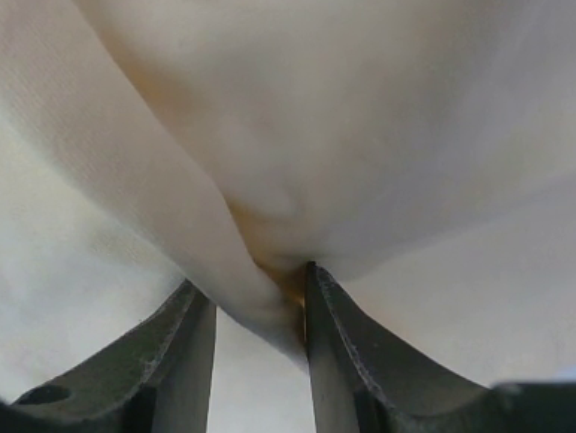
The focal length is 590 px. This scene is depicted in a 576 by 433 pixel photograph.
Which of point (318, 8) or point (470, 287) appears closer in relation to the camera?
point (318, 8)

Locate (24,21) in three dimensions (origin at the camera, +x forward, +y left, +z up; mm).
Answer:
(95, 44, 33)

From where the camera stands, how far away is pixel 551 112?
131 millimetres

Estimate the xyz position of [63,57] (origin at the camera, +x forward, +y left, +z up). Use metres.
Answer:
(0.101, 0.040, 0.028)

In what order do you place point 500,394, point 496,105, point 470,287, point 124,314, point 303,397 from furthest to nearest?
point 303,397
point 470,287
point 124,314
point 496,105
point 500,394

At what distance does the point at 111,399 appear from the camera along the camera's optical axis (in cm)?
7.0

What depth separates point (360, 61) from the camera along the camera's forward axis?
0.372 feet

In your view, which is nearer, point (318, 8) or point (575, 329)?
point (318, 8)

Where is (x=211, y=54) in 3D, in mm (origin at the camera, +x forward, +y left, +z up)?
(106, 14, 30)

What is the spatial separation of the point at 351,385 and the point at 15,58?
0.077 metres

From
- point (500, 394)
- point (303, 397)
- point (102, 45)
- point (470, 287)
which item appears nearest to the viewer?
point (500, 394)

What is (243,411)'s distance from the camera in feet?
0.655

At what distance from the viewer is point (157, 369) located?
0.083 meters

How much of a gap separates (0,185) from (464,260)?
119 millimetres

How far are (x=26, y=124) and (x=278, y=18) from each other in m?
0.050

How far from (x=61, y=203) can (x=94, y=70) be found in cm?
3.4

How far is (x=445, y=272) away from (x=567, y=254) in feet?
0.125

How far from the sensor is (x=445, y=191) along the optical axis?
14.3 centimetres

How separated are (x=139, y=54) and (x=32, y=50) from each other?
18 mm

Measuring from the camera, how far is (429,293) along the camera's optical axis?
6.77 inches

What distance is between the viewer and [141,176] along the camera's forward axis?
0.119 metres

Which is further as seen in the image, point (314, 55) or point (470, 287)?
point (470, 287)

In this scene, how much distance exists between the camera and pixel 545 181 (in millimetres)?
147
